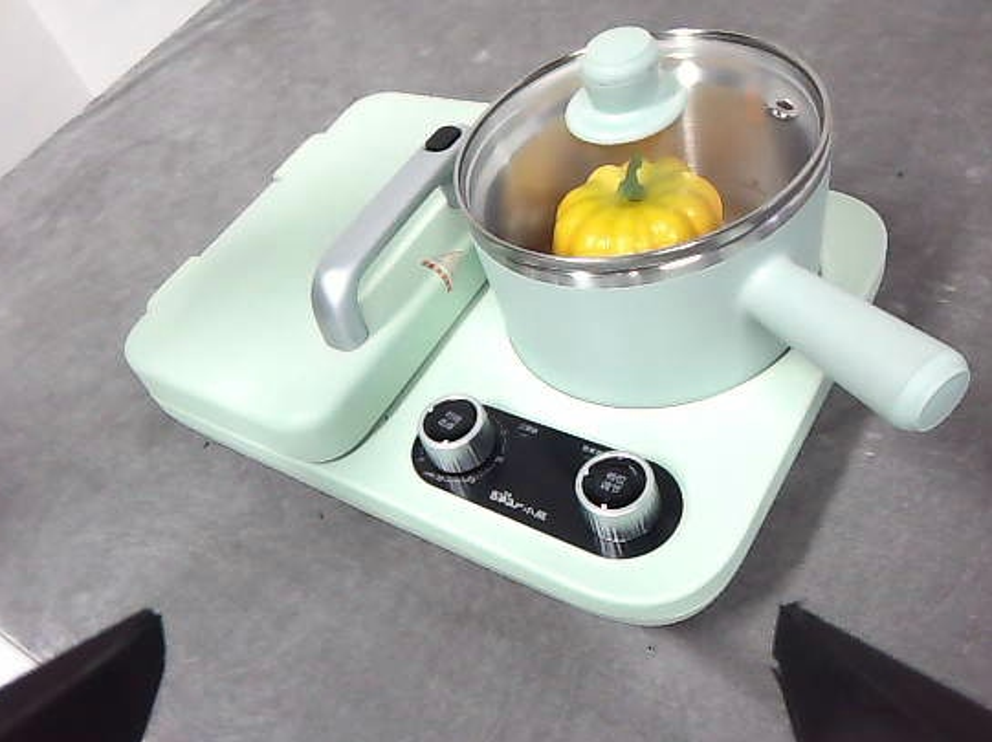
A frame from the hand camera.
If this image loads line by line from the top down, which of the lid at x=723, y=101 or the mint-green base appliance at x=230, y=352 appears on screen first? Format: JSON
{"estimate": "the lid"}
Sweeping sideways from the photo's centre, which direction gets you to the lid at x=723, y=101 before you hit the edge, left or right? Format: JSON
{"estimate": "right"}
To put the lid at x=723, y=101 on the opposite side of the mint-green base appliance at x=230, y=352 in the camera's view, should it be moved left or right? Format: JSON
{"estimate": "left"}
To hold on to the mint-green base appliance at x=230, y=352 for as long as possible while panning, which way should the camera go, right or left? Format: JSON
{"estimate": "left"}
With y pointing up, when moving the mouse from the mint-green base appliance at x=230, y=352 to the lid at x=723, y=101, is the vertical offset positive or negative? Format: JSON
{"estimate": "positive"}
